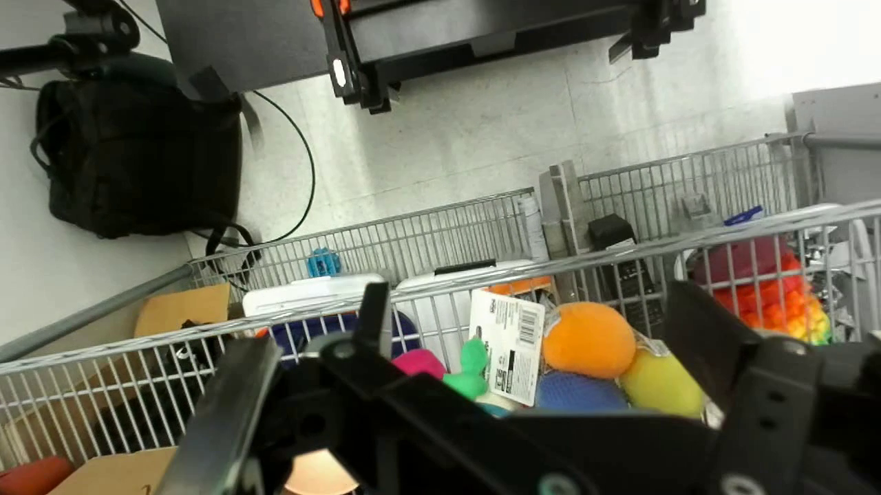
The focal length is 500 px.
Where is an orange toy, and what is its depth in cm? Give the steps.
Location: (588, 348)
Edges: (548, 331), (635, 348)
Apparent span = sqrt((635 - 548)**2 + (348 - 331)**2) = 89 px
Actual span ~ 7.6 cm
Depth = focal length * actual span / apparent span = 500 * 7.6 / 89 = 42.7 cm
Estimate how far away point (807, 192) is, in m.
1.054
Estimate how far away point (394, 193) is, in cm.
123.4
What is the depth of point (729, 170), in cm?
106.3
